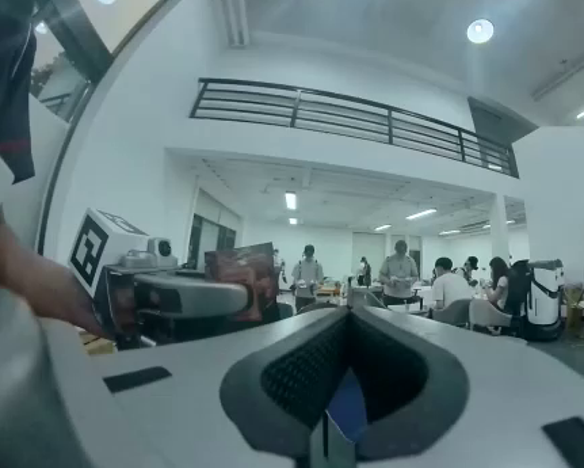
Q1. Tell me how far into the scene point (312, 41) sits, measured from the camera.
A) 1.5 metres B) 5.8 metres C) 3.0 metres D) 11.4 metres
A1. C) 3.0 metres

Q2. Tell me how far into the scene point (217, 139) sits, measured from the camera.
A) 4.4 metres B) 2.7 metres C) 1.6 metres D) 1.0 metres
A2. B) 2.7 metres

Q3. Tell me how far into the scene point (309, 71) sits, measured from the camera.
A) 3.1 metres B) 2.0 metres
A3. A) 3.1 metres

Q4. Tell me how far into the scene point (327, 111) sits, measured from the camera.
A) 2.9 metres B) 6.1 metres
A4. A) 2.9 metres

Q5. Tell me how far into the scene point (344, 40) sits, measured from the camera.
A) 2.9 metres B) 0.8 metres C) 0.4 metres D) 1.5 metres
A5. A) 2.9 metres

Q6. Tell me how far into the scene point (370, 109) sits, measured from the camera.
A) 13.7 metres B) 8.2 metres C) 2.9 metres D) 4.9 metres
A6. C) 2.9 metres

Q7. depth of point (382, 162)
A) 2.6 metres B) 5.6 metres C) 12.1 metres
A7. A) 2.6 metres

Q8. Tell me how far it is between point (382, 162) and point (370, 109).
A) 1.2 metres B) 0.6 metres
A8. A) 1.2 metres

